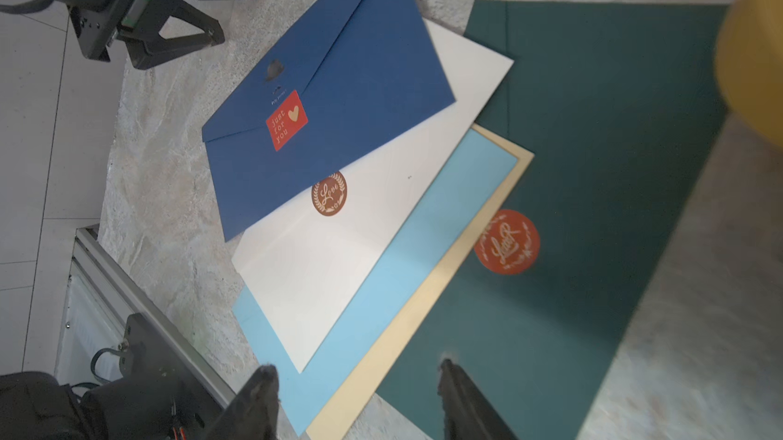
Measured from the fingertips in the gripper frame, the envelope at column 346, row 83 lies 0.9 cm to the left, 5.8 cm up and 16.5 cm forward.
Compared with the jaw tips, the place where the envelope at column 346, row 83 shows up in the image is higher.
